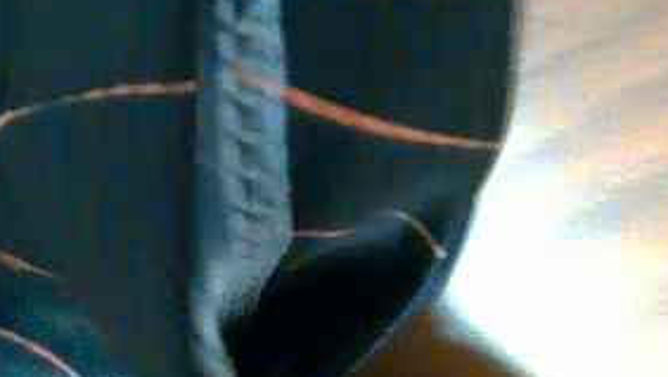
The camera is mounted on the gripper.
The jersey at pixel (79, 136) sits eleven centimetres from the camera.
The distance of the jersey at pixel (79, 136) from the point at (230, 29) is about three centimetres.
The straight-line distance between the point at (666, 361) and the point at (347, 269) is five centimetres.
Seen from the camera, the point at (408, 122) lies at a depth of eleven centimetres.
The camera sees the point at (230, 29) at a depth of ten centimetres.
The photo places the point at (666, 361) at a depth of twelve centimetres.
